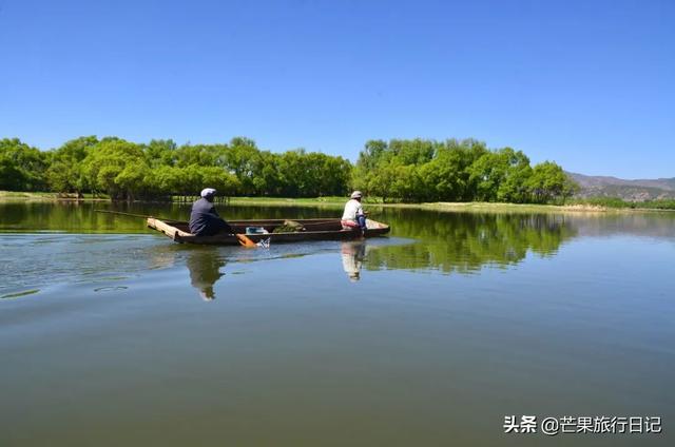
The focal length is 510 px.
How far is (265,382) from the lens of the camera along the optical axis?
5820 millimetres

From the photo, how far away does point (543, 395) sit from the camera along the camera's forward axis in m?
5.77

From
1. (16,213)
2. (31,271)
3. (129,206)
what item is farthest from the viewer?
(129,206)

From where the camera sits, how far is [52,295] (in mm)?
9742

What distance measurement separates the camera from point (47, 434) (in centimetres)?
454

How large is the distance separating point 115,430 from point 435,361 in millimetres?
3939

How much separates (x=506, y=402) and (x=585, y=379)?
147 centimetres

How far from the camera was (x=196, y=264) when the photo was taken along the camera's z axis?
46.7ft

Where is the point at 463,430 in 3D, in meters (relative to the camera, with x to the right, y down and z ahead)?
(1.22, 2.01, 4.92)

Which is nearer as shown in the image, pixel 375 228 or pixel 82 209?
pixel 375 228

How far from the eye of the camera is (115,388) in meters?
5.53

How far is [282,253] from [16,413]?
12417mm

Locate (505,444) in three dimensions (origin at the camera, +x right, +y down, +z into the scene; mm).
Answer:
(1562, 2051, 4723)

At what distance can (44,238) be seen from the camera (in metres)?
18.9

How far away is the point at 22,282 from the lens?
10.9 metres

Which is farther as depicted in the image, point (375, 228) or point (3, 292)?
point (375, 228)

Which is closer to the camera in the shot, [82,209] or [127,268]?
[127,268]

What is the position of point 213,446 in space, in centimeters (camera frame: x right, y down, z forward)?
(-108, 195, 444)

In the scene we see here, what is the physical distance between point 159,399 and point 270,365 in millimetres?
1474

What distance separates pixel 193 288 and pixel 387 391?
21.5ft

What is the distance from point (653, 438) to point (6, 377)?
6.83m

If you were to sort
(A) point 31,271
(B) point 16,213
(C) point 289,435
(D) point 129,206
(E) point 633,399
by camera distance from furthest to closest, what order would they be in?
(D) point 129,206 > (B) point 16,213 > (A) point 31,271 > (E) point 633,399 > (C) point 289,435

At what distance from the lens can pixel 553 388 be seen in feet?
19.6
